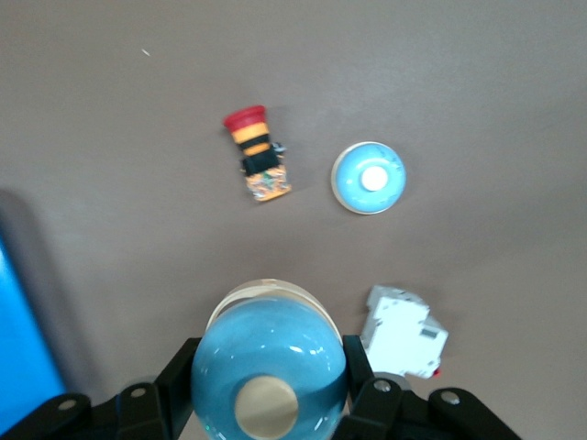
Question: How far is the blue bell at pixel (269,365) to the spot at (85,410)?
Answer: I'd say 5.5 cm.

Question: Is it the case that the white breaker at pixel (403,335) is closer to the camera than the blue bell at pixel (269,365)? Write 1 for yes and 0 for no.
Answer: 0

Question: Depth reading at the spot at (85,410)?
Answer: Roughly 10.2 cm from the viewpoint.

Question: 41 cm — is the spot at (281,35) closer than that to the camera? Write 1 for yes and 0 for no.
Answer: 1

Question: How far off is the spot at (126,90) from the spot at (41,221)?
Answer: They're about 15.0 cm apart.

